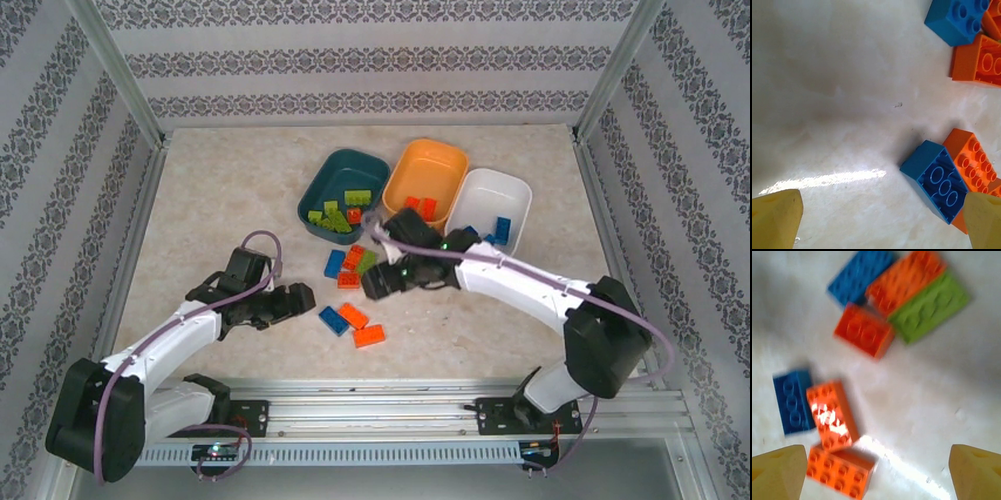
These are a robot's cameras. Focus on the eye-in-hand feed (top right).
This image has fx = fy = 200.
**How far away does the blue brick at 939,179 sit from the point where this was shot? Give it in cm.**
Its depth is about 14.5cm.

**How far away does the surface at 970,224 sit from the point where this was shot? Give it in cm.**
Its depth is about 8.7cm.

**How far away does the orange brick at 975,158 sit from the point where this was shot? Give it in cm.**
Its depth is about 17.2cm.

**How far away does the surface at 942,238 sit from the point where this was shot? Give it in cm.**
Its depth is about 20.0cm.

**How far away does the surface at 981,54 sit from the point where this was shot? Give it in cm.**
Its depth is about 14.5cm.

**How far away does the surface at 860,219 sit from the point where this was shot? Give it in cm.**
Its depth is about 14.3cm.

